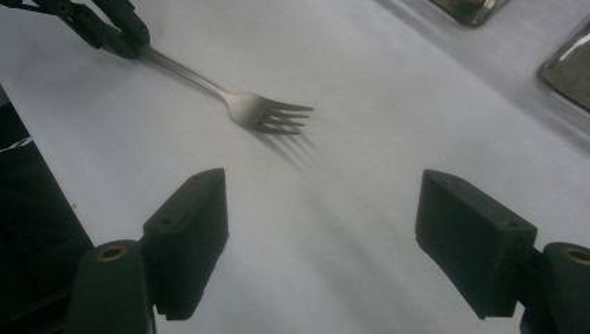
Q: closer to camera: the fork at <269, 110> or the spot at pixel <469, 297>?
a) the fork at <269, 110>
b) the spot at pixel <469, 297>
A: b) the spot at pixel <469, 297>
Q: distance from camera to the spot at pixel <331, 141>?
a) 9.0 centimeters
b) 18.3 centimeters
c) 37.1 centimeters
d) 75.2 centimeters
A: b) 18.3 centimeters
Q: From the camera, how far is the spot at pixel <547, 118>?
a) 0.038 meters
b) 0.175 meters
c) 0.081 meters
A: b) 0.175 meters
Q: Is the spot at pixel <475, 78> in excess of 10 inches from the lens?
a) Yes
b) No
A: b) No
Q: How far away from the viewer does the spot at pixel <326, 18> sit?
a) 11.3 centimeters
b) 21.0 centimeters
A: b) 21.0 centimeters
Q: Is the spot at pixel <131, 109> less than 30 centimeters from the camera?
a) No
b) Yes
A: b) Yes
